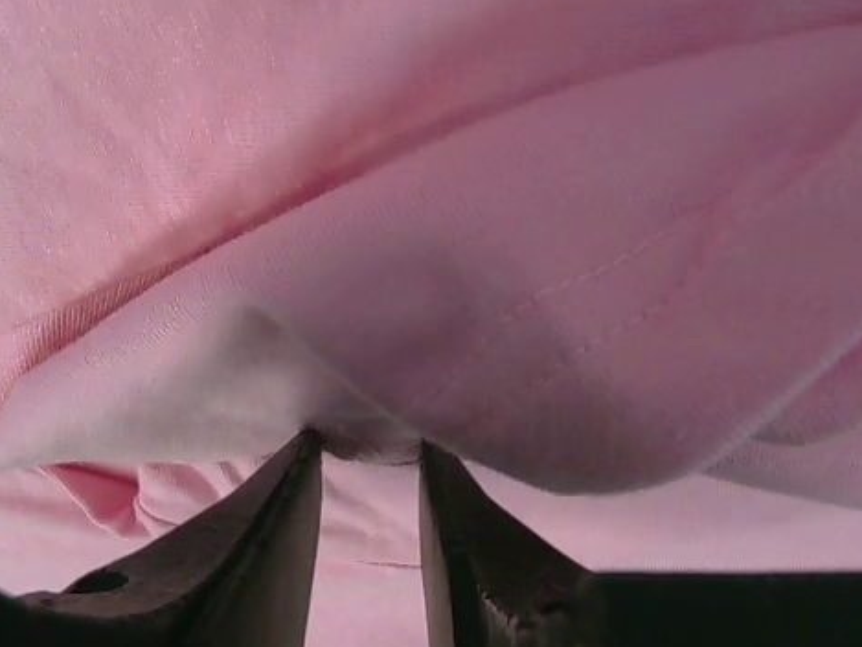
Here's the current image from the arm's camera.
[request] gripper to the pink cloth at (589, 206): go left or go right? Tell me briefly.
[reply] Relative to the gripper, the pink cloth at (589, 206) is on the right.
